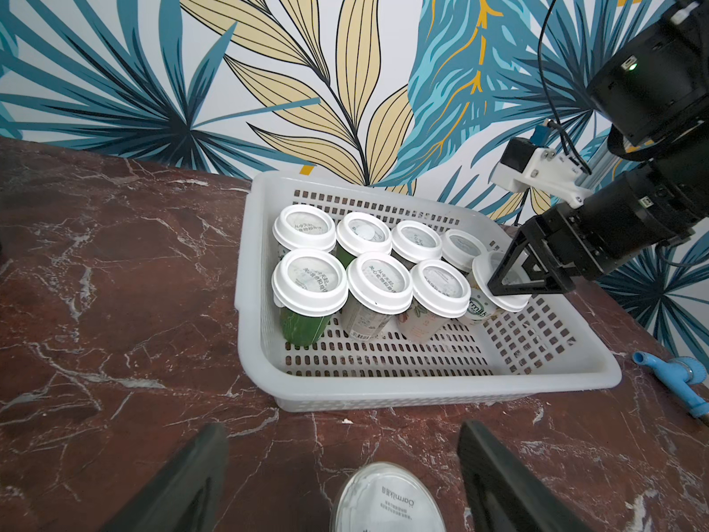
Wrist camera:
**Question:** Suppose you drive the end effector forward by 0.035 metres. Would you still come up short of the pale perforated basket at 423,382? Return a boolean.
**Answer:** true

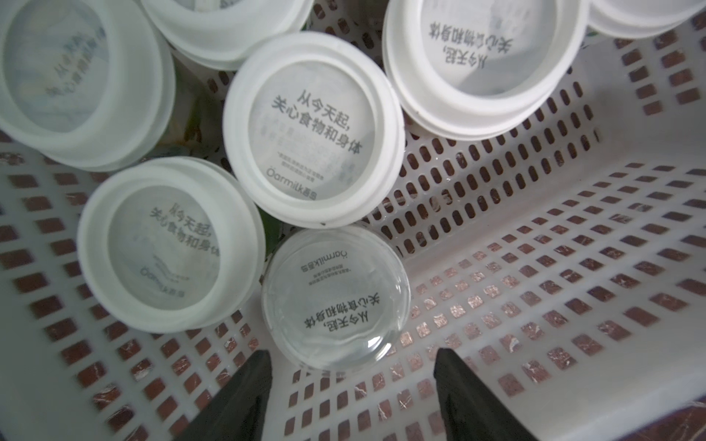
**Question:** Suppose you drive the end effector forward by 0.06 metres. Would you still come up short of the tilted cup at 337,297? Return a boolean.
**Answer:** false

